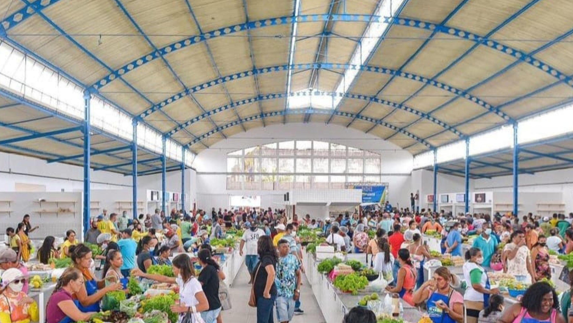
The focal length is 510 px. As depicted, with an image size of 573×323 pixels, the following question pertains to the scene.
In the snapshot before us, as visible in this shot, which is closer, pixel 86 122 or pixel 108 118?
pixel 86 122

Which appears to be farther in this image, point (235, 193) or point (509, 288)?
point (235, 193)

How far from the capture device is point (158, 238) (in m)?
12.4

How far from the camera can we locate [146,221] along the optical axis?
18177 millimetres

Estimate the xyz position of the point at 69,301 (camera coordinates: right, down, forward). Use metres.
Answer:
(-2.01, 1.30, 4.69)

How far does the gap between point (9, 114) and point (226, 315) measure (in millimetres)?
11201

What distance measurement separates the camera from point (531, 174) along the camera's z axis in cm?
3150

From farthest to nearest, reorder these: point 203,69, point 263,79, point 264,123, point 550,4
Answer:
point 264,123 → point 263,79 → point 203,69 → point 550,4

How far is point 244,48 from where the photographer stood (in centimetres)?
2066

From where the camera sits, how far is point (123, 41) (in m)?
16.2

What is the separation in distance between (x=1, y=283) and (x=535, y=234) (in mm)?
8856

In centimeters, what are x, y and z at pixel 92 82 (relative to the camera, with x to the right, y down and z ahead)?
(-688, -278, 1815)

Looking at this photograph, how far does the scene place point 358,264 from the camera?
8.49 m

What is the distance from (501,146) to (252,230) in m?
19.9

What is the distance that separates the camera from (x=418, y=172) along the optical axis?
38614 mm

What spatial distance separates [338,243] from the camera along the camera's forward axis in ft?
42.3

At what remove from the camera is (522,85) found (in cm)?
2134

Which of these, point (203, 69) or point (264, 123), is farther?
point (264, 123)

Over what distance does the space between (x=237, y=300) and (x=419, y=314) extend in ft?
18.7

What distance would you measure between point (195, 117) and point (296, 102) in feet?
25.3

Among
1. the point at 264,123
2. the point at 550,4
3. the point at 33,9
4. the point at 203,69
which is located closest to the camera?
the point at 33,9

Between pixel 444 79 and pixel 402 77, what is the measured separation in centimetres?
196

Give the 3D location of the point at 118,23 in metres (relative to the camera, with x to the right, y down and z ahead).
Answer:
(-4.87, -3.98, 14.81)
